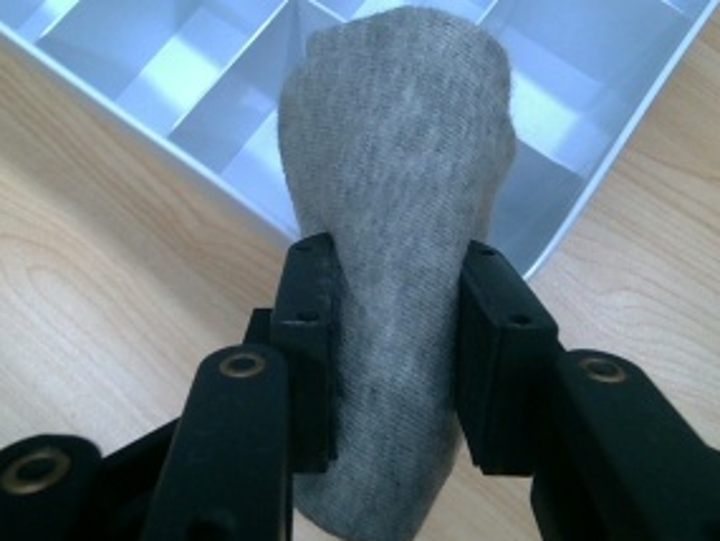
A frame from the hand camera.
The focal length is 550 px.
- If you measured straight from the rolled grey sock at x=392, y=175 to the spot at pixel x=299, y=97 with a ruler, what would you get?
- 2.5 cm.
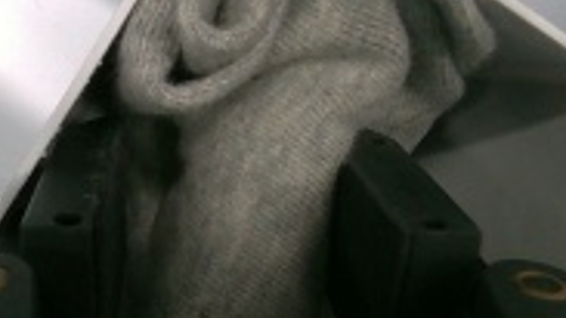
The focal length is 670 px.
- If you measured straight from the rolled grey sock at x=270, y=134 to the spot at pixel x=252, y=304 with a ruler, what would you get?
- 2.2 cm.
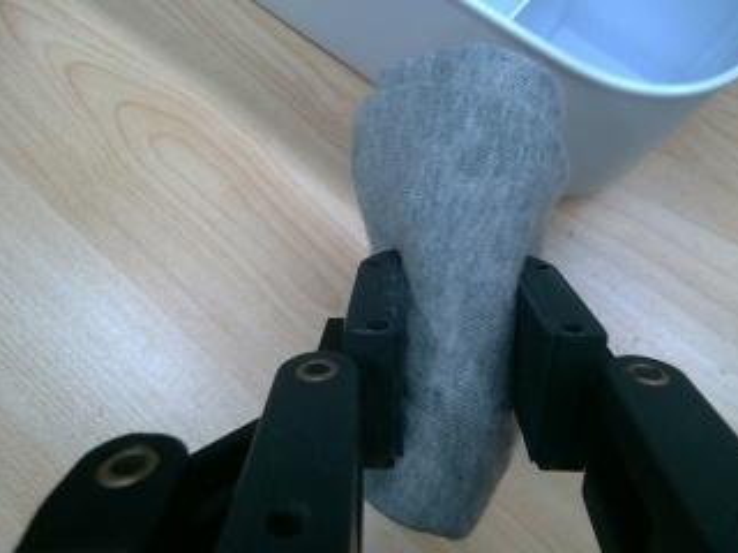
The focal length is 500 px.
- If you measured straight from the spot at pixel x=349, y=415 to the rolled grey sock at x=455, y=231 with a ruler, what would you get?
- 3.9 cm.
